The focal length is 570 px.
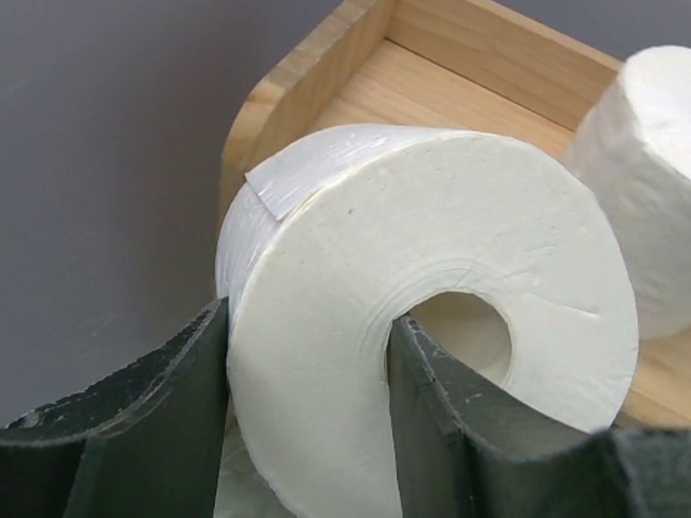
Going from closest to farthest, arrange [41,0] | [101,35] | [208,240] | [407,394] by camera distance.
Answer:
[407,394] < [41,0] < [101,35] < [208,240]

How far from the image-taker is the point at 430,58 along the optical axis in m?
0.396

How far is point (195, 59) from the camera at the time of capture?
385 mm

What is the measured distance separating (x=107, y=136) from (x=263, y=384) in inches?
10.77

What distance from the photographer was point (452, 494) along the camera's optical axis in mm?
68

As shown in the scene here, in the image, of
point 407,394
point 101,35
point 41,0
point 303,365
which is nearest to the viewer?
point 407,394

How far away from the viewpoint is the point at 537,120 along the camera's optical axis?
1.268 feet

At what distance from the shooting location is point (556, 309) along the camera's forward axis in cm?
14.6

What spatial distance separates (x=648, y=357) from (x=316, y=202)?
245 millimetres

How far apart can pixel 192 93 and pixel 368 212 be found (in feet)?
1.052

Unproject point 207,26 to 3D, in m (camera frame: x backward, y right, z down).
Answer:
(-0.374, -0.093, -0.156)

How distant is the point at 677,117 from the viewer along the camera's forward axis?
24.0 cm

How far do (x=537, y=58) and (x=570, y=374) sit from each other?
0.897 feet

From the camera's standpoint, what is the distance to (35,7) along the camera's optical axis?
256mm

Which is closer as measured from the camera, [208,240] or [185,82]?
[185,82]

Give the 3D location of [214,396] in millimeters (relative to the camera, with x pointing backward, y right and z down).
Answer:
(-120, -28, 29)

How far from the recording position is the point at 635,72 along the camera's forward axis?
254 millimetres

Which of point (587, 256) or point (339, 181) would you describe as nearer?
point (339, 181)

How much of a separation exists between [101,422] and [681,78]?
28.3cm

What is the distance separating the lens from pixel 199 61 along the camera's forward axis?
1.277 feet

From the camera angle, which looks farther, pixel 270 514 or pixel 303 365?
pixel 270 514

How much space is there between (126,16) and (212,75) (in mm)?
111

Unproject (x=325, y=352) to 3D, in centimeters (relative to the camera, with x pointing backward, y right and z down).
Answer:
(-13.2, -0.5, 2.2)
